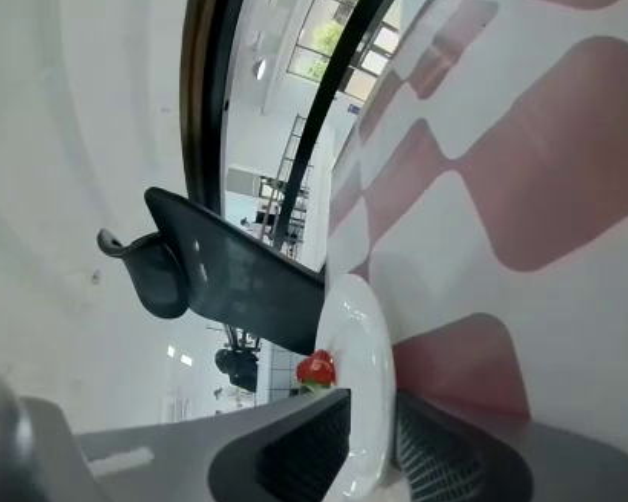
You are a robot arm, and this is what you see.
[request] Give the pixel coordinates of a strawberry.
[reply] (x=316, y=371)
